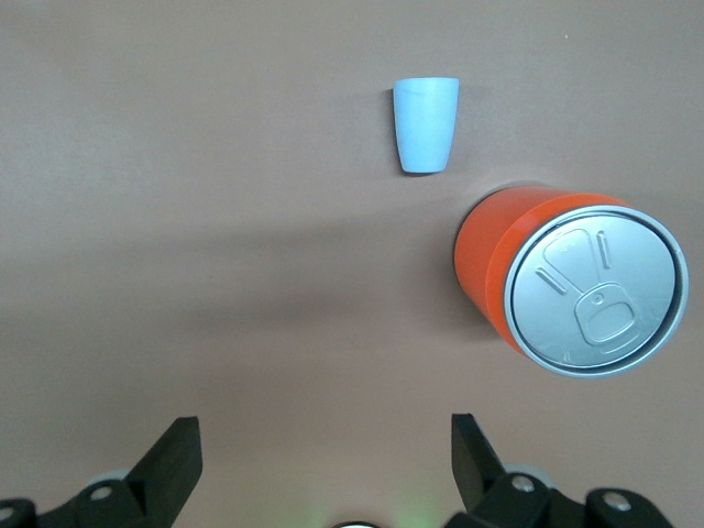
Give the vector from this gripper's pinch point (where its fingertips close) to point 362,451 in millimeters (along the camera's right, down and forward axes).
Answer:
(23, 231, 499)

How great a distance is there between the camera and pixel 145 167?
0.58 m

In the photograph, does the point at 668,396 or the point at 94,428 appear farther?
the point at 94,428

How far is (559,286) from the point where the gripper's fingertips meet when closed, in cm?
30.0

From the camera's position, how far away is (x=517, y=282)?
15.25 inches

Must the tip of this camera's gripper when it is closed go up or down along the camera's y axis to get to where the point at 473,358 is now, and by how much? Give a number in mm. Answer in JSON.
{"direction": "down", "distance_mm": 75}

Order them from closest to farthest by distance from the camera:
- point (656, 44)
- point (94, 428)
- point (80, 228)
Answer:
point (656, 44), point (80, 228), point (94, 428)

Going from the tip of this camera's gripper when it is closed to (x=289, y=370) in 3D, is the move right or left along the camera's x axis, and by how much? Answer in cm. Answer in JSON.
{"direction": "left", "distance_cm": 8.7}

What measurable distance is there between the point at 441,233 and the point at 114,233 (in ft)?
1.52

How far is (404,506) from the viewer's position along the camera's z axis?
26.76 inches

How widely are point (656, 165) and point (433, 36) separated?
33.4 centimetres

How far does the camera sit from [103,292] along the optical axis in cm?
62.7

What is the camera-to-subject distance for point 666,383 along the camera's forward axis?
614mm

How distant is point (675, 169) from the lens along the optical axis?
55.1 cm

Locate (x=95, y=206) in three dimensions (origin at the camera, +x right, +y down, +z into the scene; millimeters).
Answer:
(-369, -85, 600)

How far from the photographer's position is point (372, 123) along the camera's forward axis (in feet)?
1.83

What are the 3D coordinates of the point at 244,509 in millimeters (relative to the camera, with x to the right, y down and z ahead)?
(-182, 404, 698)

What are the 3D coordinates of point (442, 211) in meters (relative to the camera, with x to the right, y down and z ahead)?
(0.120, -0.073, 0.579)

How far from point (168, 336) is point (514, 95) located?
23.24 inches

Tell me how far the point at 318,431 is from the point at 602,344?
0.43m

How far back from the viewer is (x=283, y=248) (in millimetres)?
600

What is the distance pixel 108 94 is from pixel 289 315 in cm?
38.8

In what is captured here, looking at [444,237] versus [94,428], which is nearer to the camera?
[444,237]

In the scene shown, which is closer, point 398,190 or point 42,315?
point 398,190

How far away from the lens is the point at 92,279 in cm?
62.4

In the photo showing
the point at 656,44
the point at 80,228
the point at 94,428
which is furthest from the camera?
the point at 94,428

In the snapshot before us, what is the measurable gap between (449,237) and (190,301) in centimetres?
38.4
